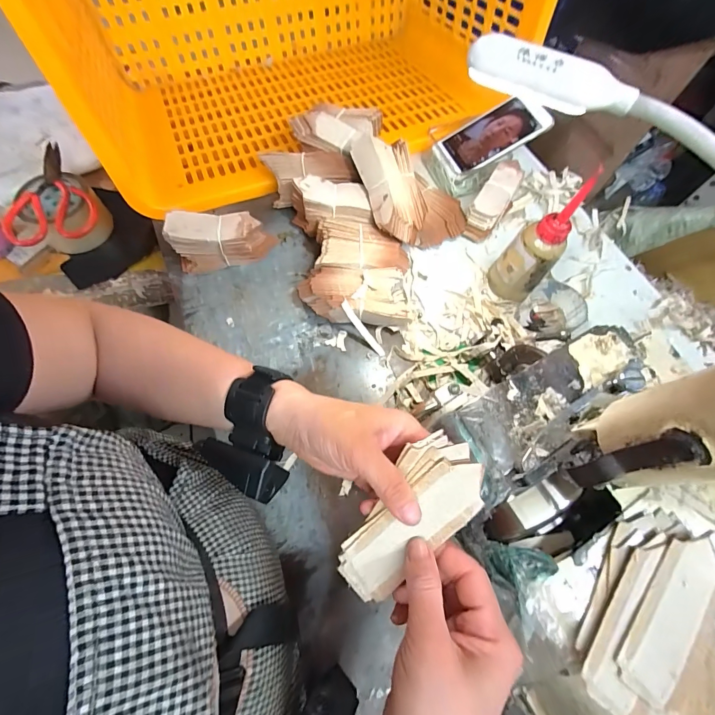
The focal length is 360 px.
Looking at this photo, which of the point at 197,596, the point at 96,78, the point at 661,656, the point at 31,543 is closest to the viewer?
the point at 31,543

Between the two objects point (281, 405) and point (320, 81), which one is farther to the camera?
point (320, 81)

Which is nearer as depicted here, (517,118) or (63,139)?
(517,118)

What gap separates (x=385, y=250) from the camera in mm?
466

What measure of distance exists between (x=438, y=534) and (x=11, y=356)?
0.287 meters

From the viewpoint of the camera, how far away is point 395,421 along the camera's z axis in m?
0.258

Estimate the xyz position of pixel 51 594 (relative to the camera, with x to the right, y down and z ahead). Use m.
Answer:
(-0.113, 0.088, 0.135)

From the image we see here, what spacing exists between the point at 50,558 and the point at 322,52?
2.935 feet

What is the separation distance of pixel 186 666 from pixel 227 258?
0.421 meters

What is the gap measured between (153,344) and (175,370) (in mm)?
28

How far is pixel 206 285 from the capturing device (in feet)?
1.582

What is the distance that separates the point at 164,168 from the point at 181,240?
17.1cm

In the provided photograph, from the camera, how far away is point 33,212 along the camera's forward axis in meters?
0.511

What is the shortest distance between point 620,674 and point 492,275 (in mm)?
414

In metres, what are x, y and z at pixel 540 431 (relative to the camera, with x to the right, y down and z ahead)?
(0.142, 0.057, 0.282)

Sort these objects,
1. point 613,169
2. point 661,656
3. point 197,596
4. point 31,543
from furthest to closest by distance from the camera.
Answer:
point 613,169, point 661,656, point 197,596, point 31,543

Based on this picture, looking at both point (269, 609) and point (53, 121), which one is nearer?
point (269, 609)

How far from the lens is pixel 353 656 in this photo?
34.2 cm

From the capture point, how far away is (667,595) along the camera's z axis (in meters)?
0.239

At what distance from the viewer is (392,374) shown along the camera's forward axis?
0.447 meters

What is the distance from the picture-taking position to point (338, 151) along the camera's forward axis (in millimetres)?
473

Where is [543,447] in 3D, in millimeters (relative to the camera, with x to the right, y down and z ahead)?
(141, 68, 276)

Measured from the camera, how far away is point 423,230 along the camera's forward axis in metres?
0.490
